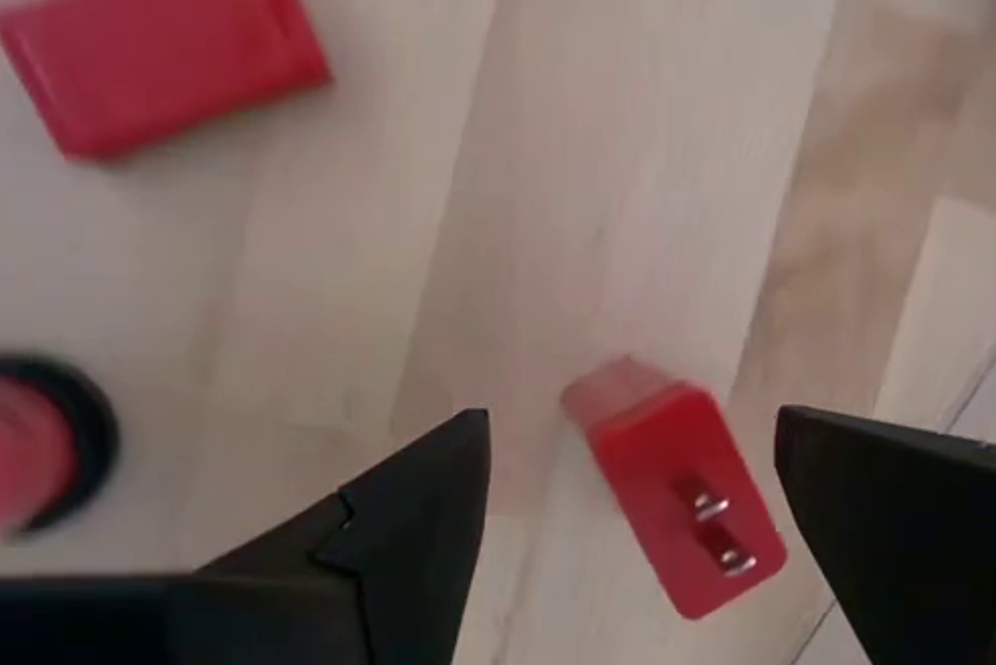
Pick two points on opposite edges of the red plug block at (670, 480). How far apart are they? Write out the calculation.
Real span ≈ 2.7 cm
Edges: (620, 508), (735, 445)
Span in pixels = √((735 − 620)² + (508 − 445)²) = 131 px
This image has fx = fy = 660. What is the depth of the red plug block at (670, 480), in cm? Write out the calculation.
Distance from the camera = focal length × real span ÷ span in pixels = 660 × 2.7 ÷ 131 = 13.6 cm
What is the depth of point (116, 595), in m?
0.03
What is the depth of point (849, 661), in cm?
21.0
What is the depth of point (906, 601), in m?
0.07
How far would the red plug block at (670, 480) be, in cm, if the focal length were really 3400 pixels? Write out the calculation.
Distance from the camera = focal length × real span ÷ span in pixels = 3400 × 2.7 ÷ 131 = 70.1 cm
